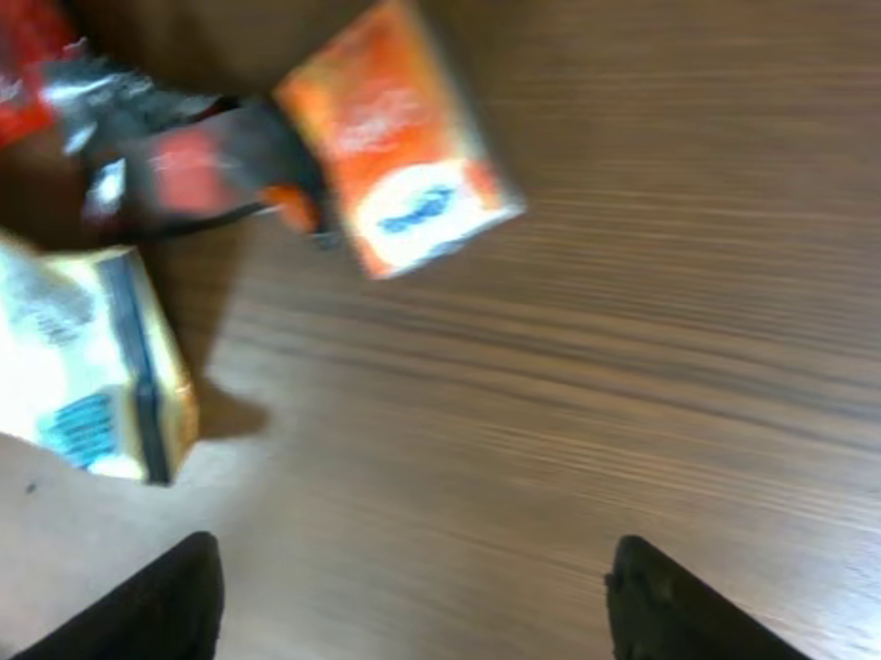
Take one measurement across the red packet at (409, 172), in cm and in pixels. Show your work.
Real span: about 7.6 cm
Edge pixels: (337, 38), (451, 249)
Apparent span = sqrt((451 - 337)^2 + (249 - 38)^2) = 240 px
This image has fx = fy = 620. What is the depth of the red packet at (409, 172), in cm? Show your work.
Depth = focal length * real span / apparent span = 620 * 7.6 / 240 = 19.6 cm
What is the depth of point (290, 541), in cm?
30.8
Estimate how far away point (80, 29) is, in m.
0.279
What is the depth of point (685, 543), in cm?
22.1
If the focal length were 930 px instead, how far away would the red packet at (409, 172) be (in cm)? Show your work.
Depth = focal length * real span / apparent span = 930 * 7.6 / 240 = 29.4 cm
